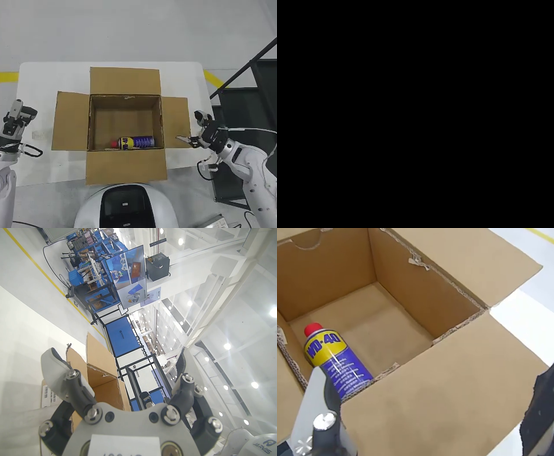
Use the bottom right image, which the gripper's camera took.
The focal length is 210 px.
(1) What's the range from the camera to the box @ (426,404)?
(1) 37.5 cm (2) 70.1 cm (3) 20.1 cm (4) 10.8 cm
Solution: (3)
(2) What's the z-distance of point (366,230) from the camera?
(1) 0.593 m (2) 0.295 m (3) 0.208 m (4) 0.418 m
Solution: (4)
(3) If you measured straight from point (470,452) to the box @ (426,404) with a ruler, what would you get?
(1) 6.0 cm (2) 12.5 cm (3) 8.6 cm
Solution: (1)
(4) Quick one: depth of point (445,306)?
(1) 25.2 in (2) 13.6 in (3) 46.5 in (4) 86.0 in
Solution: (2)
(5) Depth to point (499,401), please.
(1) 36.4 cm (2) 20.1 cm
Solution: (2)
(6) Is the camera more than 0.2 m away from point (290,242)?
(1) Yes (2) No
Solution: (1)
